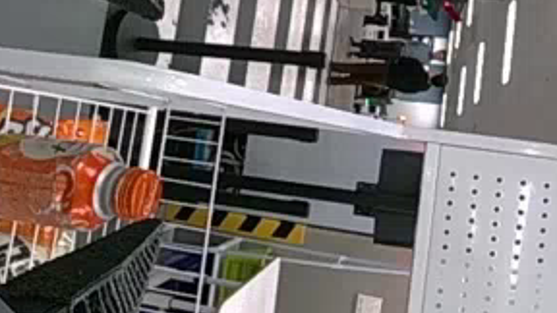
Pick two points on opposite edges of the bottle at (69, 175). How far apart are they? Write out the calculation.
True size ≈ 6.0 cm
Edges: (63, 226), (74, 142)
Size in the image = sqrt((74 - 63)^2 + (226 - 142)^2) = 85 px
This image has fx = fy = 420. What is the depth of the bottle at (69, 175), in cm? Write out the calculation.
Depth = focal length * true size / size in the image = 420 * 6.0 / 85 = 29.6 cm
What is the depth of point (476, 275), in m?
0.453
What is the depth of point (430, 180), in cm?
46.7
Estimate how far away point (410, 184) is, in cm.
144.7
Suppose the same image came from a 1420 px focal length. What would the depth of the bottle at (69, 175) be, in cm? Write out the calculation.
Depth = focal length * true size / size in the image = 1420 * 6.0 / 85 = 100.2 cm
